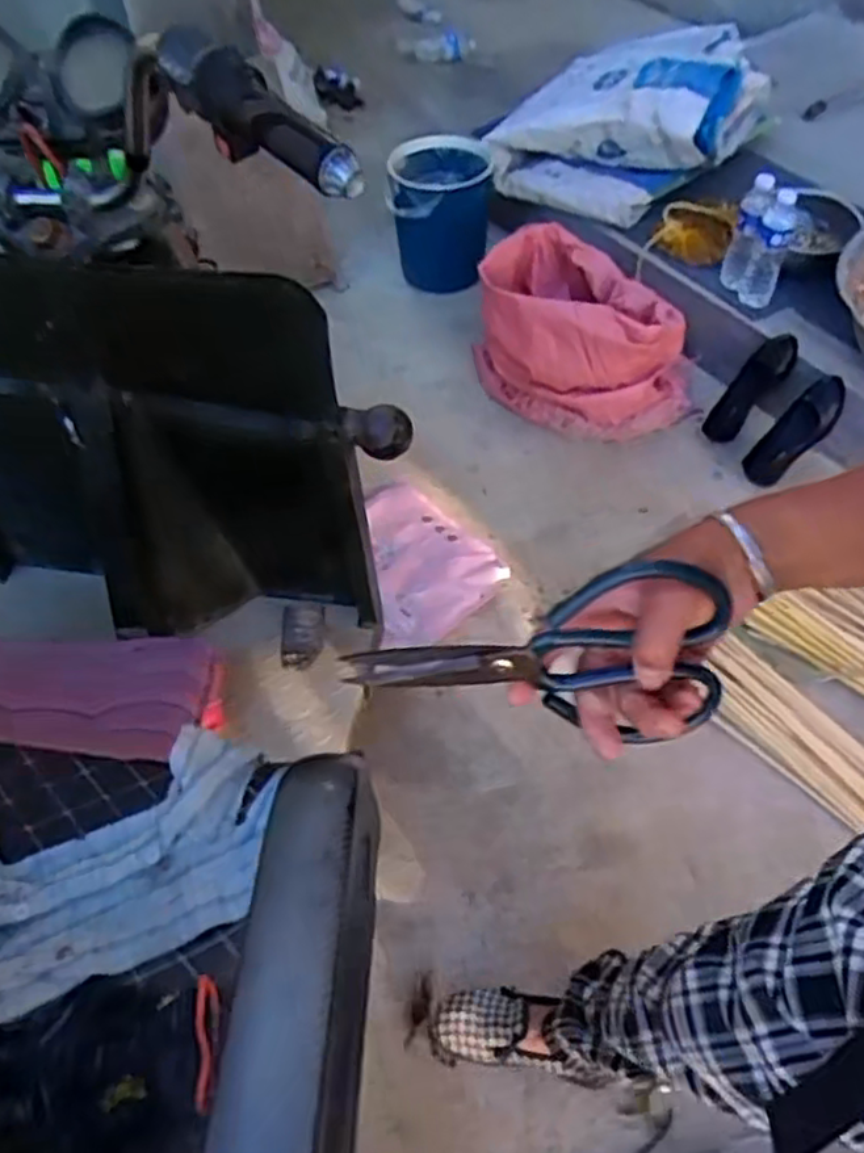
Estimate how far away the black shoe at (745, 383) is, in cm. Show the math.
Edges: (795, 336), (706, 437)
True size parallel to the image plane ≈ 25.4 cm
Size in pixels = √((795 - 706)² + (437 - 336)²) = 135 px
Focal length ≈ 860 px
Distance from the camera = focal length × true size / size in pixels = 860 × 25.4 / 135 = 161.8 cm
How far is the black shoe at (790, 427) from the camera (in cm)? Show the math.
Edges: (843, 382), (750, 482)
True size parallel to the image plane ≈ 25.4 cm
Size in pixels = √((843 - 750)² + (482 - 382)²) = 137 px
Distance from the camera = focal length × true size / size in pixels = 860 × 25.4 / 137 = 159.4 cm
